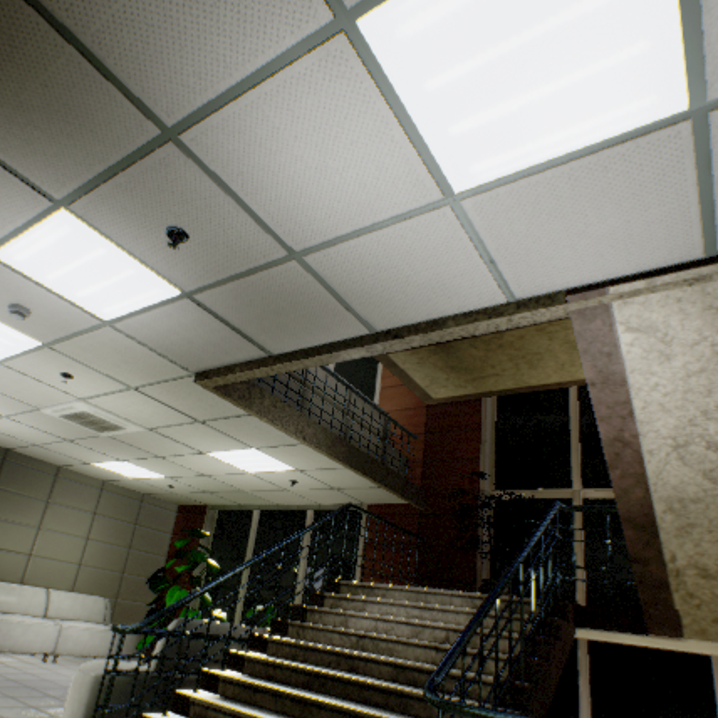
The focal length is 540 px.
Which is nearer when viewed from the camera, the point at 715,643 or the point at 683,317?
the point at 683,317

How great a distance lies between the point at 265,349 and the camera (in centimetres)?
451

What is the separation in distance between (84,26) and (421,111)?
4.61 ft

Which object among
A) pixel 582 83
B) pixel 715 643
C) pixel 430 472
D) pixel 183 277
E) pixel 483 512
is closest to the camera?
pixel 582 83

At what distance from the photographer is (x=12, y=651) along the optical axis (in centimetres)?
812

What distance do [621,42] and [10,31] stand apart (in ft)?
7.76

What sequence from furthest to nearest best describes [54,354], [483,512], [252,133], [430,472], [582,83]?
1. [430,472]
2. [483,512]
3. [54,354]
4. [252,133]
5. [582,83]

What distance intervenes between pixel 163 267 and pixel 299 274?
0.93m

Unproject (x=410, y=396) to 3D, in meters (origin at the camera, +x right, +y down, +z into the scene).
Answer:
(0.87, 0.74, 9.82)

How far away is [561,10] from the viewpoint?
2.07 meters

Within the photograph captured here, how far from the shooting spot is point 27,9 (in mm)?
2139

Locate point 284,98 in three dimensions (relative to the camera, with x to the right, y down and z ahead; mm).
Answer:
(-337, -1104, 2417)

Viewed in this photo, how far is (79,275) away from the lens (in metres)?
3.75

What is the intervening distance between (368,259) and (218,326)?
1.50 meters

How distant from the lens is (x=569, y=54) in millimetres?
2197

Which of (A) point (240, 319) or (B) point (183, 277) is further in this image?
(A) point (240, 319)

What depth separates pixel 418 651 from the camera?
178 inches

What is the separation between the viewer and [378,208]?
295 cm

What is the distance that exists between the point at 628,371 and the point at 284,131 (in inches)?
97.7

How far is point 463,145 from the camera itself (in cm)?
257

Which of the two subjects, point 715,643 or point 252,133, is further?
point 715,643

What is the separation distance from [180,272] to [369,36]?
2006 mm

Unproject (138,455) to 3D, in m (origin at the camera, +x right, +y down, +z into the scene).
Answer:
(-3.52, 1.55, 8.09)
